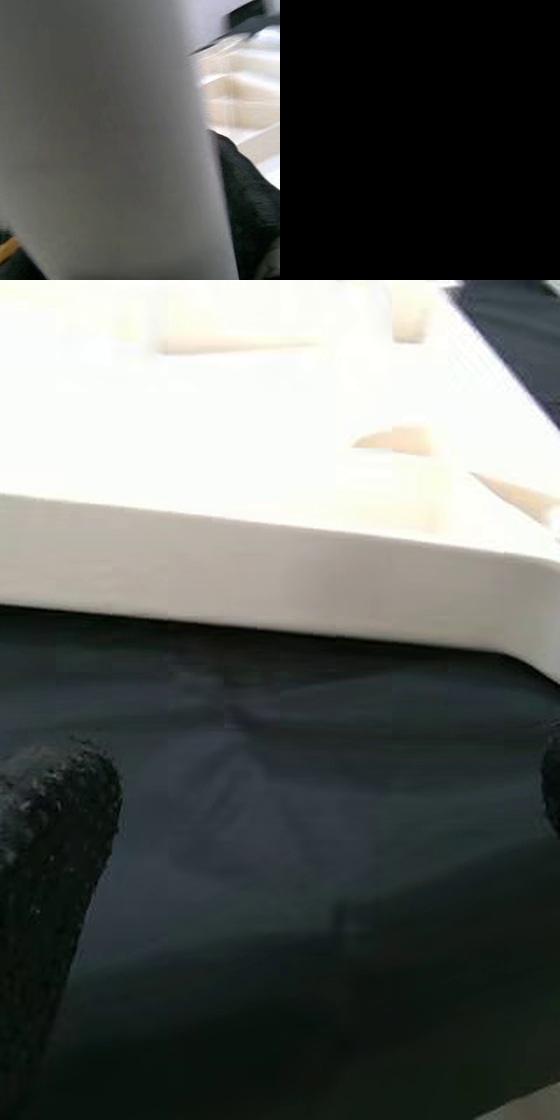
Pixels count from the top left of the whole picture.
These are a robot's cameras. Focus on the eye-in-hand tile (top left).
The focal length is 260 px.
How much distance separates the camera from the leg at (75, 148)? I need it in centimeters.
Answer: around 5.3 cm
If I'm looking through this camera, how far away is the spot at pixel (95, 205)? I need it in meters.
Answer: around 0.059 m
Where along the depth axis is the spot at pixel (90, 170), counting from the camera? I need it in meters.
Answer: around 0.055 m
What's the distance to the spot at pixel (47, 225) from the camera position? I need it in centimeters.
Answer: around 6.2 cm
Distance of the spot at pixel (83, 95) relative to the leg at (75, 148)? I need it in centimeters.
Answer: around 1.1 cm
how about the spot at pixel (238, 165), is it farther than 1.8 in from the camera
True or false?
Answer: true
